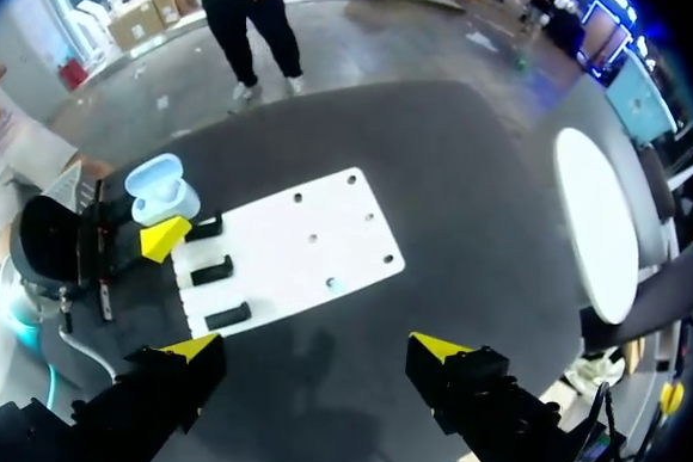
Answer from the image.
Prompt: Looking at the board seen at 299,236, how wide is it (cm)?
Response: About 15.8 cm, judging by the image.

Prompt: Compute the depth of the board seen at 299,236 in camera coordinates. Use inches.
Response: 12.8 in from the camera.

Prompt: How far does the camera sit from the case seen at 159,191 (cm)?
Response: Roughly 15.1 cm.

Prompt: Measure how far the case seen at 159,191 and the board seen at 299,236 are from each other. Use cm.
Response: roughly 19.5 cm

